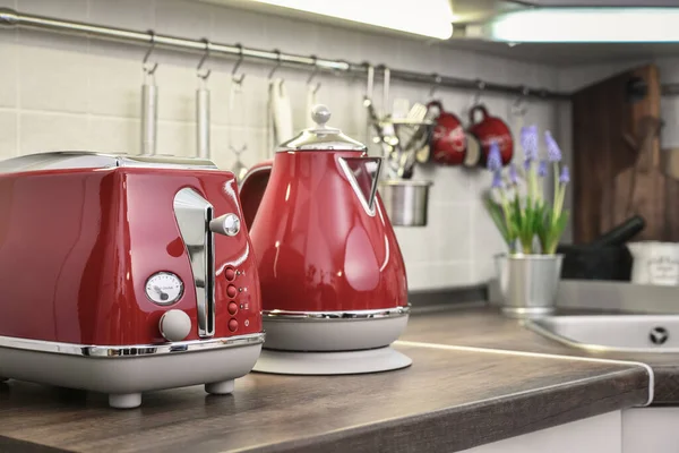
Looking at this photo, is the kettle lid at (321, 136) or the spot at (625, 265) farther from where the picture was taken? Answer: spot at (625, 265)
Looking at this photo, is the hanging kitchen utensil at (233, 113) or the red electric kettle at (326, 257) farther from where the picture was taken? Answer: hanging kitchen utensil
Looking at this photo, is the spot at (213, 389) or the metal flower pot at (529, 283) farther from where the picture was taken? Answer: metal flower pot at (529, 283)
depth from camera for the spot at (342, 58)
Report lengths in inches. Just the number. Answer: 91.6
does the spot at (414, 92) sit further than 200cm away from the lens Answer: yes
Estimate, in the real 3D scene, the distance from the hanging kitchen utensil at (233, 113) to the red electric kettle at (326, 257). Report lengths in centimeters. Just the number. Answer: 46.0
